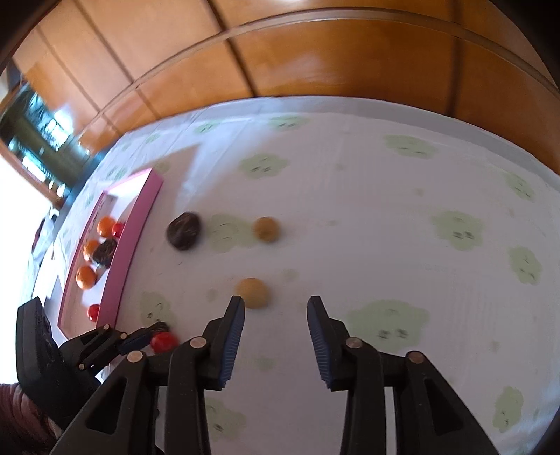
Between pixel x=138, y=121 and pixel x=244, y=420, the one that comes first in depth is pixel x=244, y=420.
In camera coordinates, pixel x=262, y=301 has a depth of 17 cm.
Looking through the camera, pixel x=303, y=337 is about 16 cm away.
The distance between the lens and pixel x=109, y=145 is 71 cm.
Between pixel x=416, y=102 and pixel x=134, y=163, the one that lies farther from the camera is pixel x=134, y=163.
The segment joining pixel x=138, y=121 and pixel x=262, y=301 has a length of 79 cm.
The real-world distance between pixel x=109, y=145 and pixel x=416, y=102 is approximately 114 cm.
